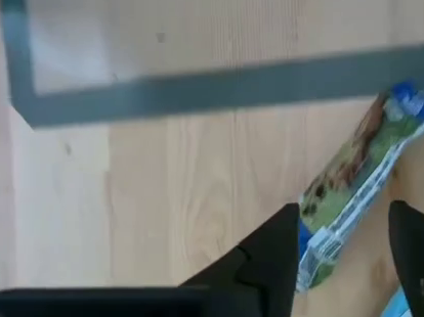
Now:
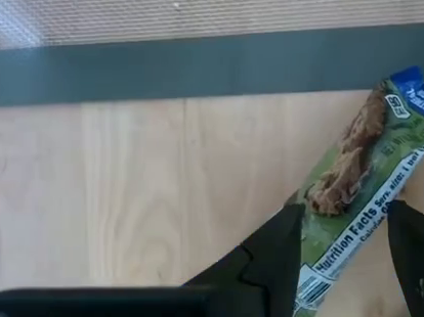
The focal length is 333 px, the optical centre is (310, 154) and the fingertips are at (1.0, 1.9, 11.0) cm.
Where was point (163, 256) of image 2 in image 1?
[219, 226]
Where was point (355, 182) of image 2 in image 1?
[359, 165]
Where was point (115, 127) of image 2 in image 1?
[189, 133]
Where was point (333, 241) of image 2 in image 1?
[342, 208]
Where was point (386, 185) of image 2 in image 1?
[380, 166]
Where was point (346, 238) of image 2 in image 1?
[352, 206]
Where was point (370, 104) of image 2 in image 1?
[373, 109]
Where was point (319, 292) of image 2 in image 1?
[333, 248]
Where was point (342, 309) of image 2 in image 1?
[352, 265]
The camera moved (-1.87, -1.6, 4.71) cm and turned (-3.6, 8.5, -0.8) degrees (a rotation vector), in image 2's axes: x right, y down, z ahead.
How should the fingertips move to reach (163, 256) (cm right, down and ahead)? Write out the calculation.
In image 1: (219, 226)
Lens distortion: small
With the camera's turn undone = (219, 226) rotated by (3.6, -8.5, 0.8) degrees = (164, 206)
Disparity in y = 206 - 256 = -50 px
Pixels from centre = 206 - 154 = 52 px
Depth = (focal length * move down - pixels from centre * move ahead) / disparity = (333 * (-1.6) - 52 * 4.71) / (-50) = (-532.8 - 244.92) / (-50) = -777.72 / (-50) = 15.6 cm
Right of the camera = (x - centre x) * depth / focal length = (163 - 310) * 15.6 / 333 = -6.9 cm
Down from the camera = (y - centre y) * depth / focal length = (256 - 154) * 15.6 / 333 = 4.8 cm
Offset = (right, down, depth) - fingertips = (-6.9, 4.8, 15.6) - (1.0, 1.9, 11.0) = (-7.9, 2.9, 4.6) cm
If I closed now, would that point be between the fingertips? no
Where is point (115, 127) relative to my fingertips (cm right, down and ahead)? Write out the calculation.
In image 1: (189, 133)
Lens distortion: small
With the camera's turn undone = (189, 133) rotated by (3.6, -8.5, 0.8) degrees = (129, 107)
Disparity in y = 107 - 127 = -20 px
Pixels from centre = 107 - 154 = -47 px
Depth = (focal length * move down - pixels from centre * move ahead) / disparity = (333 * (-1.6) - (-47) * 4.71) / (-20) = (-532.8 - (-221.37)) / (-20) = -311.43 / (-20) = 15.6 cm
Right of the camera ≈ -9.3 cm
Down from the camera ≈ -1.3 cm
Offset = (right, down, depth) - fingertips = (-9.3, -1.3, 15.6) - (1.0, 1.9, 11.0) = (-10.3, -3.2, 4.6) cm
If I closed now, would that point be between the fingertips? no
